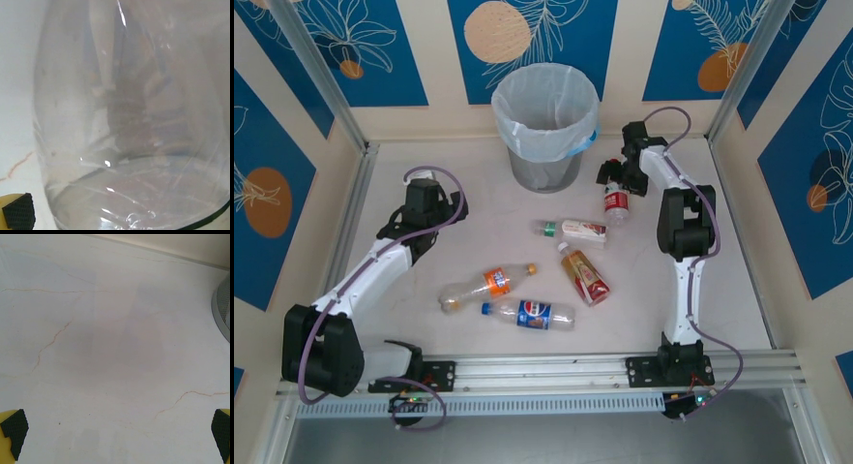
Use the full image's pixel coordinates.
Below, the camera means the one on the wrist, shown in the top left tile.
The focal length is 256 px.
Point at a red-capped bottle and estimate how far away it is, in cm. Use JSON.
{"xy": [132, 122], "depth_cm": 11.9}
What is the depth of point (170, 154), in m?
0.12
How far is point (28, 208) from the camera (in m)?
0.09
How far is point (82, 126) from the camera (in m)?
0.12
